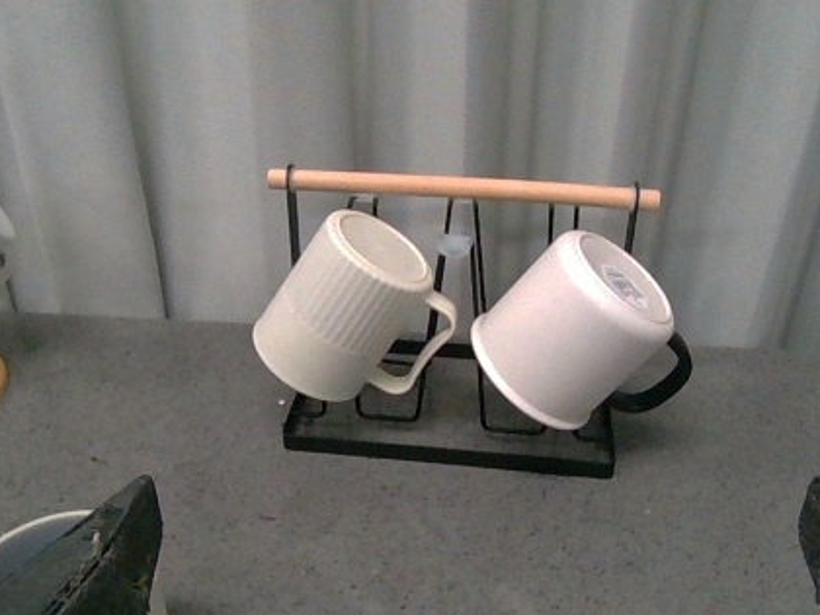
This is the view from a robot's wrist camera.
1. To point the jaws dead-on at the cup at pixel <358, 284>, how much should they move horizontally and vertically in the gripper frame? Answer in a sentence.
Go 0.034 m left and 0.135 m down.
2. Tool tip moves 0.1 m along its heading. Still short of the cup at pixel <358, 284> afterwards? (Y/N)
Y
